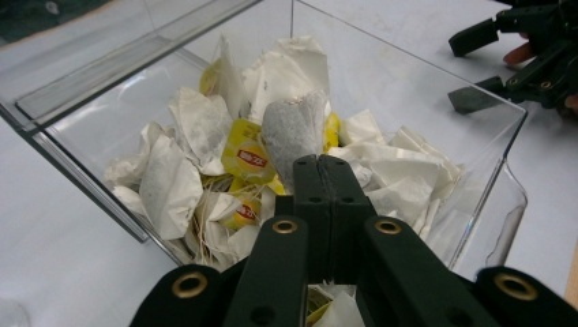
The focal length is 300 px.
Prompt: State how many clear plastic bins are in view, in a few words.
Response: One clear bin

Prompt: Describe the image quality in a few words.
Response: Slightly soft and grainy

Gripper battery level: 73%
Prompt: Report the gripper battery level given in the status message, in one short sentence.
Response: The gripper battery level is 73%.

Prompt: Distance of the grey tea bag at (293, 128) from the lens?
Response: Around 120mm

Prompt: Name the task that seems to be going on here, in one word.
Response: Grasping

